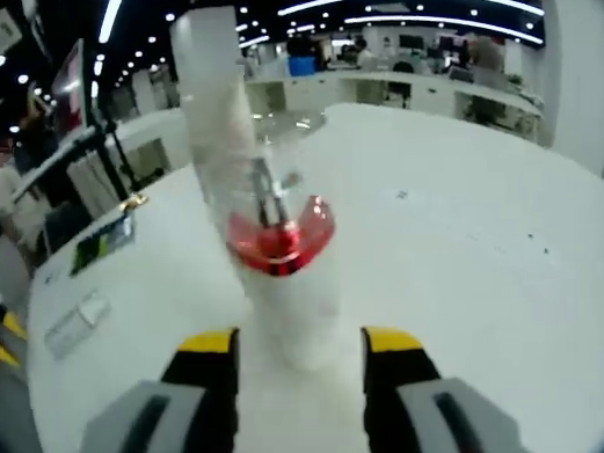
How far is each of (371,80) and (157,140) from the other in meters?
2.444

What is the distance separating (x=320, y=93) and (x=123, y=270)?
8.524 ft

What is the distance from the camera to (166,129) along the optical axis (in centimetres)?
157.9

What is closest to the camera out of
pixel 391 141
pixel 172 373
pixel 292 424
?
pixel 172 373

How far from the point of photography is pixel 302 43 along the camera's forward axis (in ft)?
10.433

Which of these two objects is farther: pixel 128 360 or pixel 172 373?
pixel 128 360

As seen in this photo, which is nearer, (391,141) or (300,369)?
(300,369)

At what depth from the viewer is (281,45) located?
421.4cm

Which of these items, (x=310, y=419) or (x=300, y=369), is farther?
(x=300, y=369)

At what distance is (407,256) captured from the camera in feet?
0.753

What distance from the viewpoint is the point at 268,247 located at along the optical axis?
79 millimetres

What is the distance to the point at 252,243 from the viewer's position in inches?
3.26

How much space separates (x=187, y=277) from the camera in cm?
24.6

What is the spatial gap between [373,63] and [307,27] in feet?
6.692

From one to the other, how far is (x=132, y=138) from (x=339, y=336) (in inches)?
75.72

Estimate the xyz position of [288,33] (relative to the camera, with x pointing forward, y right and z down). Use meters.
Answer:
(4.112, -0.304, -4.284)

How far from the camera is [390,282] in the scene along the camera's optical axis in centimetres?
21.0

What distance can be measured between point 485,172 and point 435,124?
1.016 ft

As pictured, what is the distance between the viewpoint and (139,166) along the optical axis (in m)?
1.705

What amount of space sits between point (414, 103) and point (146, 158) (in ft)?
7.631

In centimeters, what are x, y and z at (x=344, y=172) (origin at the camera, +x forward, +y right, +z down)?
(39.0, 7.1, -9.0)

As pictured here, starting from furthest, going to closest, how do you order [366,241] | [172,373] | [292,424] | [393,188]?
[393,188] → [366,241] → [292,424] → [172,373]

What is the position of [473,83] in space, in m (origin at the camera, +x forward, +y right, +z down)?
(2.038, 2.121, -1.743)
